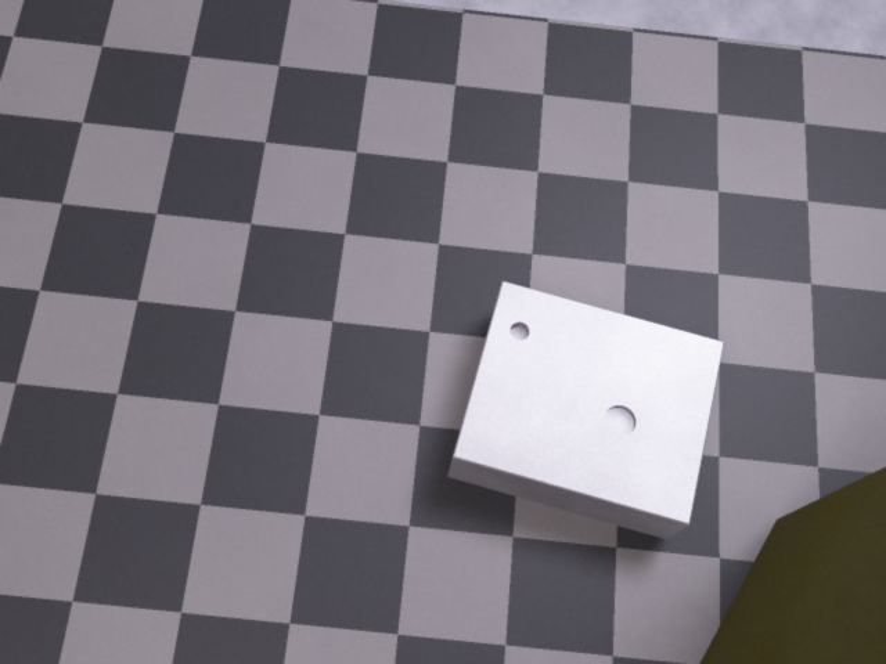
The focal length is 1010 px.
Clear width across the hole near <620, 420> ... 0.4 inches
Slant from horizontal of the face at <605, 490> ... 1 degree
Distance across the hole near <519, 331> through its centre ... 0.3 inches
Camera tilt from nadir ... 21 degrees
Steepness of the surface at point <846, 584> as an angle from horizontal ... 90 degrees
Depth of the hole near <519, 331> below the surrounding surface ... 0.2 inches
